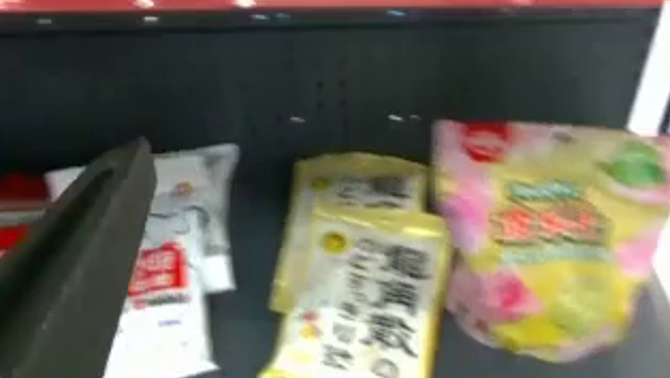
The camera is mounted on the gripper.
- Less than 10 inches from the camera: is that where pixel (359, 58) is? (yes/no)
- no
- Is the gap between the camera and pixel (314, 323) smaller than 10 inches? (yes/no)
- no
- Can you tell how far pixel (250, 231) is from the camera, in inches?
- 27.4 inches
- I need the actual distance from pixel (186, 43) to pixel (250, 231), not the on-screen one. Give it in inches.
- 7.5 inches
